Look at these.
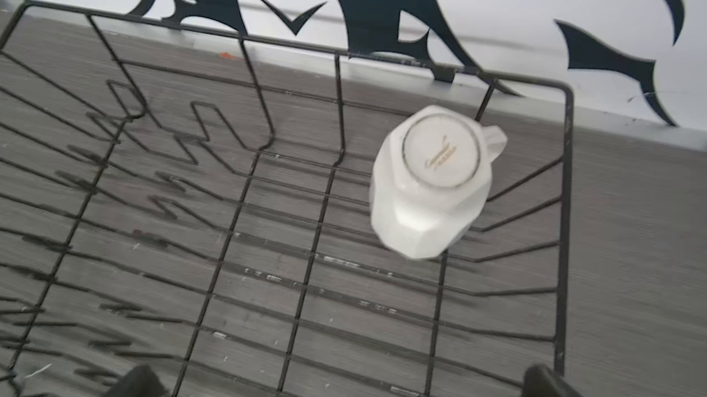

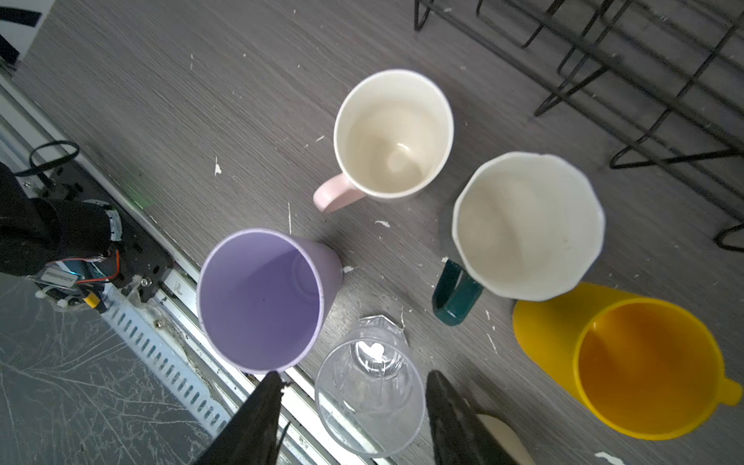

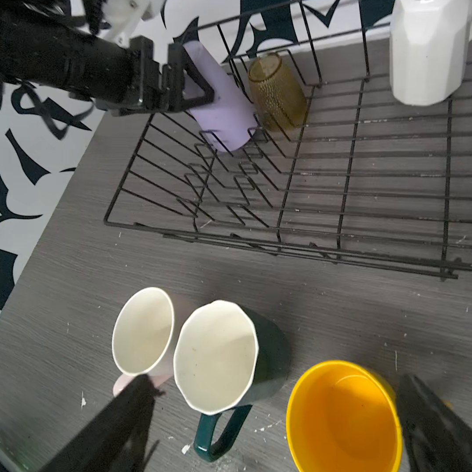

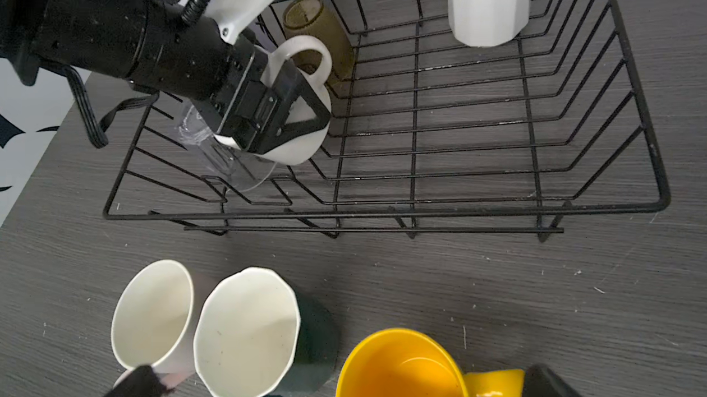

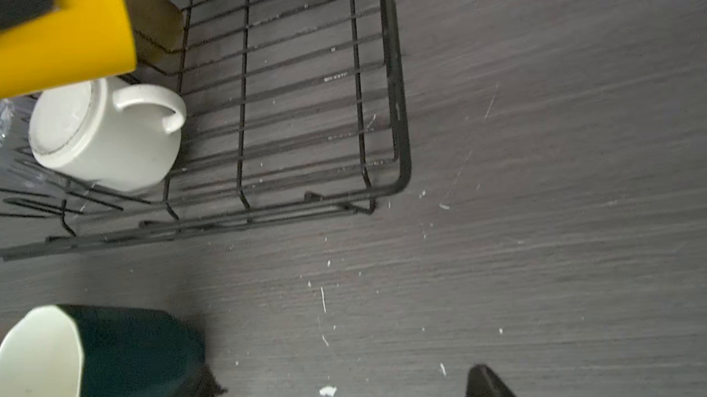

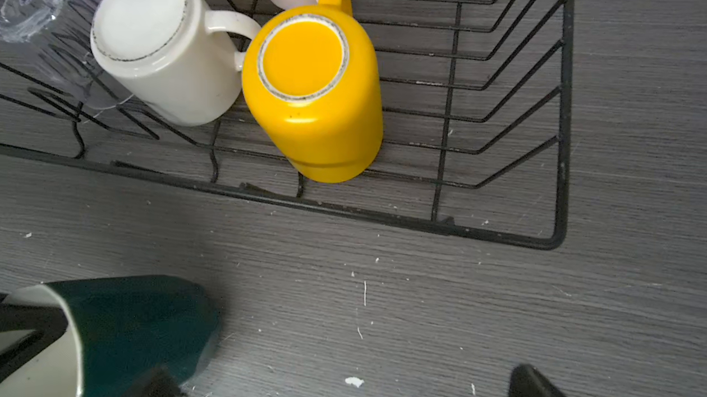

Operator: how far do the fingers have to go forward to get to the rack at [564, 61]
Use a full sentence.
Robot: Looking down the gripper's axis, the fingertips are behind the rack at [564, 61] by 131 millimetres.
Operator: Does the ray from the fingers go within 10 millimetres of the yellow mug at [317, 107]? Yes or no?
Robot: No.
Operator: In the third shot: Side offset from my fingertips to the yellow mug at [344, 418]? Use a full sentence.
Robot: The left/right displacement of the yellow mug at [344, 418] relative to the tool tip is 69 millimetres to the right.
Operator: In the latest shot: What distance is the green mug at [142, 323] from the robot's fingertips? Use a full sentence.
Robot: The Euclidean distance from the gripper fingertips to the green mug at [142, 323] is 179 millimetres.
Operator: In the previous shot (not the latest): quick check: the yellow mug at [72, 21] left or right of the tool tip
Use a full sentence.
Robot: Aligning the TCP with the yellow mug at [72, 21] requires a shift to the left.
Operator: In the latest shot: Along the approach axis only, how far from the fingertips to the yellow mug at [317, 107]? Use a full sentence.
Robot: The forward offset of the yellow mug at [317, 107] from the gripper's fingertips along the approach axis is 131 millimetres.
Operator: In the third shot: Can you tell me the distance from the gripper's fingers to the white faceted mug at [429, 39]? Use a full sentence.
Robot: The white faceted mug at [429, 39] sits 337 millimetres from the gripper's fingertips.
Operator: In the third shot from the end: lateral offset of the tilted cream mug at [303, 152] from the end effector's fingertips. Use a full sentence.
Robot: In the left-right direction, the tilted cream mug at [303, 152] is displaced from the claw by 32 millimetres to the left.
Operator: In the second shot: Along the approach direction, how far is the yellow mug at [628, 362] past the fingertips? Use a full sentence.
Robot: In the gripper's forward direction, the gap from the tips to the yellow mug at [628, 362] measures 76 millimetres.
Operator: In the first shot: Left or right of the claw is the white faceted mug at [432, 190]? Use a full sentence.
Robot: With the gripper as reference, the white faceted mug at [432, 190] sits to the right.
